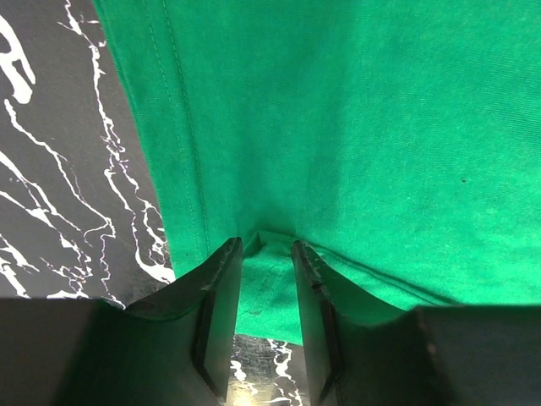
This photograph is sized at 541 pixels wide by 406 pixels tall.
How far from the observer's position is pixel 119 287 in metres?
0.194

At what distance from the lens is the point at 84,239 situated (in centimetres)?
17.2

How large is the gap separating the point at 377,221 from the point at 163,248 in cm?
10.7

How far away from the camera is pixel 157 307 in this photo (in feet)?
0.240

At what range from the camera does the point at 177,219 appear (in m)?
0.155

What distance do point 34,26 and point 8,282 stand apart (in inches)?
6.44

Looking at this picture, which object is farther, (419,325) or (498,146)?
(498,146)

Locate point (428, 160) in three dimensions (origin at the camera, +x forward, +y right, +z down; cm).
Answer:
(12.6, 6.0, -1.8)

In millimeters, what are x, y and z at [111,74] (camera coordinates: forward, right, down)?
(119, -58, -48)

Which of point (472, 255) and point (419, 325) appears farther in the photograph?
point (472, 255)

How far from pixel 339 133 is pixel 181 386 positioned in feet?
0.315

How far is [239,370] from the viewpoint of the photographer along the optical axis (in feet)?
0.792

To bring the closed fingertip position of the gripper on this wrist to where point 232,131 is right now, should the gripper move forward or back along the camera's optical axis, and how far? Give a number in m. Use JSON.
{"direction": "back", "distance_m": 0.023}

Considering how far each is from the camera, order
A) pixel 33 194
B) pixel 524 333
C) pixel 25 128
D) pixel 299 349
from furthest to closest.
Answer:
pixel 299 349, pixel 33 194, pixel 25 128, pixel 524 333

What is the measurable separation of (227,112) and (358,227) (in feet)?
0.247

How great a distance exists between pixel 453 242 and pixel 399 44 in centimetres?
9.2

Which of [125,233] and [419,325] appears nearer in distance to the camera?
[419,325]

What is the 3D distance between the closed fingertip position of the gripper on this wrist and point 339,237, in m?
0.034

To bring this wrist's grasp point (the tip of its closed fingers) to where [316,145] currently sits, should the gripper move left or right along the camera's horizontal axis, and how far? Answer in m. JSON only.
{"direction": "right", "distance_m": 0.019}

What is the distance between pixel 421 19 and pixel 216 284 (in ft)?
0.327

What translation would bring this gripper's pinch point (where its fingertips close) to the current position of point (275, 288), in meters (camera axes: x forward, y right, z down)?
(0.011, 0.004, 0.020)

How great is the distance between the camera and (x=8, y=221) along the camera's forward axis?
0.169m

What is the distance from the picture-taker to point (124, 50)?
11.2 cm

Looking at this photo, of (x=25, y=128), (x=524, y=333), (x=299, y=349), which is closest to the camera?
(x=524, y=333)

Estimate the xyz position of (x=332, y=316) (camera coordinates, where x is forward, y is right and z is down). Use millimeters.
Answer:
(70, 13, 24)

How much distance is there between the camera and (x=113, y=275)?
188mm

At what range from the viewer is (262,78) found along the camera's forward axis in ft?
0.374
